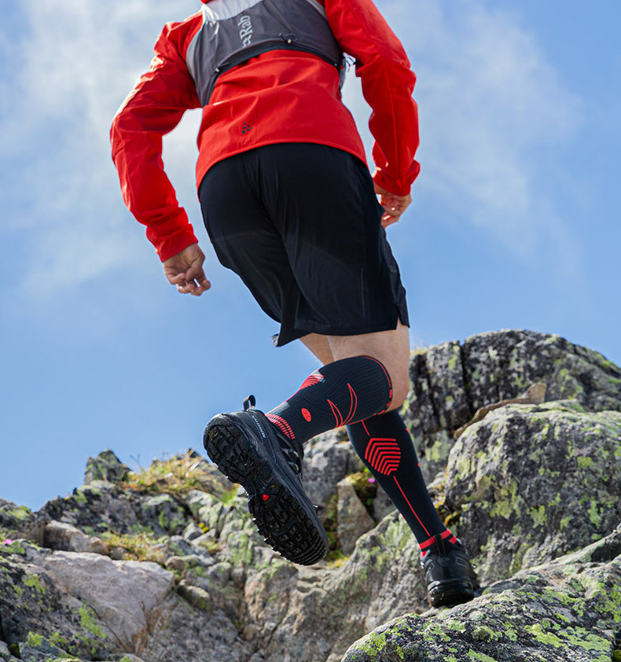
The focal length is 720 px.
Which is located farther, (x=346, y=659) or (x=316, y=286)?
(x=316, y=286)

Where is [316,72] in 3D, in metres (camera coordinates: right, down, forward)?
(0.03, -1.23, 3.37)

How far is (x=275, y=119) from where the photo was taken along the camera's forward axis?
3.23 m

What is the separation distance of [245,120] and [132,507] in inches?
185

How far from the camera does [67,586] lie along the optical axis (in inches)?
182

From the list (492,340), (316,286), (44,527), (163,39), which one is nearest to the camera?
(316,286)

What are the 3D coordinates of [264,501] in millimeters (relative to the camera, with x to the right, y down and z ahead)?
(-165, 615, 2629)

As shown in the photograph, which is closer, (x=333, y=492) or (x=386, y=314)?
(x=386, y=314)

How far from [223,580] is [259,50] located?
4016 millimetres

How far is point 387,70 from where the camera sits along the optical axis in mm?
3448

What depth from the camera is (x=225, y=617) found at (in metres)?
5.40

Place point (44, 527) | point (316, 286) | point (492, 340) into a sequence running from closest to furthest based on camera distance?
point (316, 286), point (44, 527), point (492, 340)

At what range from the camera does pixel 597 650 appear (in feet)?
9.54

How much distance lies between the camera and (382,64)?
3433 mm

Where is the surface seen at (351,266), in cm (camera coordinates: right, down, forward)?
(19, -29, 323)

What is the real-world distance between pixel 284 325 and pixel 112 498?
12.8ft

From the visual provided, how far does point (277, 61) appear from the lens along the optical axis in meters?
3.39

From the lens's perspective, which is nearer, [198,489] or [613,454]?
[613,454]

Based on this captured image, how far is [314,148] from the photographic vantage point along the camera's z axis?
3.20 m

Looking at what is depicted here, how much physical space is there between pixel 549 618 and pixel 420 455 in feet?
11.2

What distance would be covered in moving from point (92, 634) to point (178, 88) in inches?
129

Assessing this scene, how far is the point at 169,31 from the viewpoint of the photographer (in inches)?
162

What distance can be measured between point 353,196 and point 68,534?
380 cm
